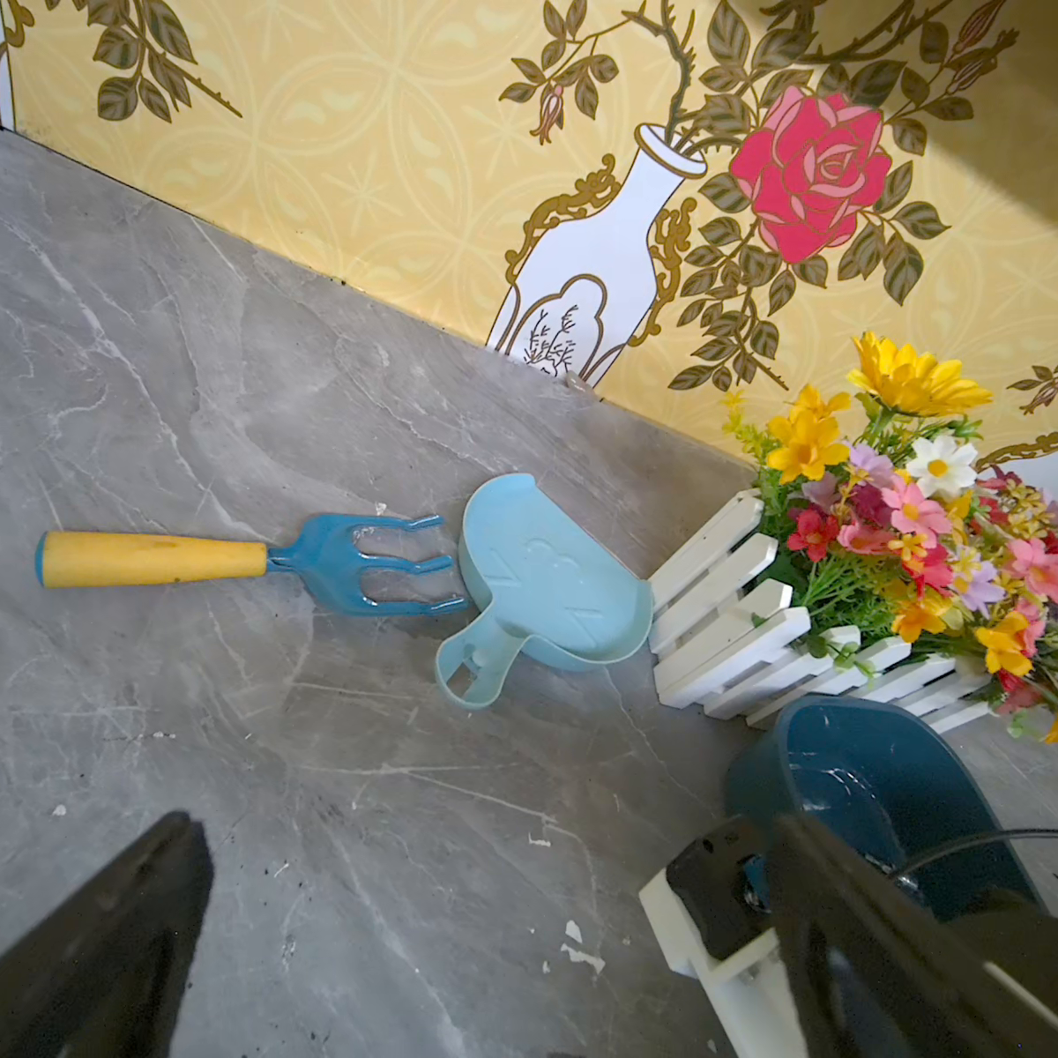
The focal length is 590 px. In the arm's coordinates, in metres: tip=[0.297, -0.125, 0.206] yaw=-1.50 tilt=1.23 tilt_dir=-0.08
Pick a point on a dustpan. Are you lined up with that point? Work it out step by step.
Dustpan: at (564, 604)
Spot straight below the gripper: (281, 984)
Offset right in the picture ~ 0.148 m
Offset up in the picture ~ 0.204 m
Picture right, in the arm's axes = (cos(yaw), sin(yaw)) = (cos(-1.50), sin(-1.50)) = (0.071, -0.997)
Picture up, in the arm's axes = (-sin(yaw), cos(yaw)) = (0.997, 0.071)
Move = offset right * picture right + offset up * picture up = 0.148 * (0.071, -0.997) + 0.204 * (0.997, 0.071) = (0.214, -0.133) m
New position = tip + move = (0.297, -0.125) + (0.214, -0.133) = (0.511, -0.258) m
Distance to move = sqrt(0.214**2 + (-0.133)**2) = 0.252 m
Lined up (within 0.02 m)? 0.252 >= 0.02, so no
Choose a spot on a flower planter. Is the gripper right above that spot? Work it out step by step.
Flower planter: at (729, 622)
Spot straight below the gripper: (281, 984)
Offset right in the picture ~ 0.214 m
Offset up in the picture ~ 0.163 m
Picture right, in the arm's axes = (cos(yaw), sin(yaw)) = (cos(-1.50), sin(-1.50)) = (0.071, -0.997)
Picture up, in the arm's axes = (-sin(yaw), cos(yaw)) = (0.997, 0.071)
Move = offset right * picture right + offset up * picture up = 0.214 * (0.071, -0.997) + 0.163 * (0.997, 0.071) = (0.178, -0.202) m
New position = tip + move = (0.297, -0.125) + (0.178, -0.202) = (0.475, -0.327) m
Distance to move = sqrt(0.178**2 + (-0.202)**2) = 0.269 m
Lined up (within 0.02 m)? 0.269 >= 0.02, so no
